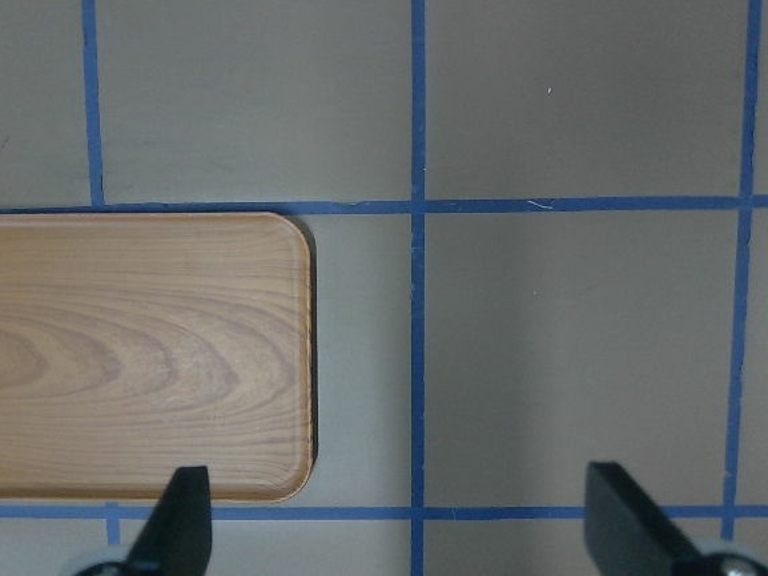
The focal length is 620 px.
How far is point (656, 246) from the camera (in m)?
0.464
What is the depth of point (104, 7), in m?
0.459
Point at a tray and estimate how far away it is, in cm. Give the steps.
Location: (117, 357)
Endpoints: (117, 216), (117, 499)
Span in the image = 499 − 216 = 283 px
True span ≈ 22.5 cm
Distance from the camera = focal length × true span / span in the image = 620 × 22.5 / 283 = 49.3 cm
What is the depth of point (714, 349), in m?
0.469
